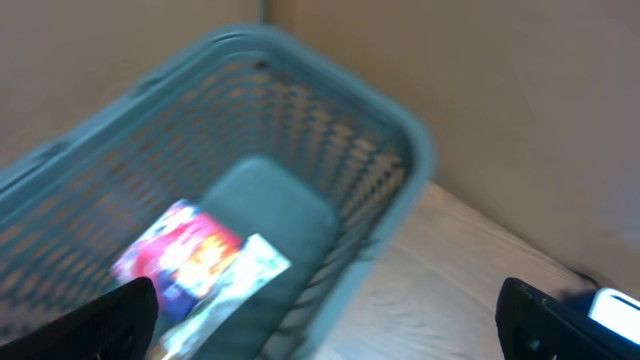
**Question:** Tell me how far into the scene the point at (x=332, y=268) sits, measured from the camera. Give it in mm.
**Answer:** 383 mm

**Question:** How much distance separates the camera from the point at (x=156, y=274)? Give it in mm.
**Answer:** 428 mm

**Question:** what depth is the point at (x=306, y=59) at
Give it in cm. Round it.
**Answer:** 38 cm

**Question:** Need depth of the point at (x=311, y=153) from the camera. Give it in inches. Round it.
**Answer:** 20 in

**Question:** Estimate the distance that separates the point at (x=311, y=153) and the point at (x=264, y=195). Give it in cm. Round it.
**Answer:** 13 cm

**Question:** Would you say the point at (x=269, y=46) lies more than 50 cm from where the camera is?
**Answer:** nope

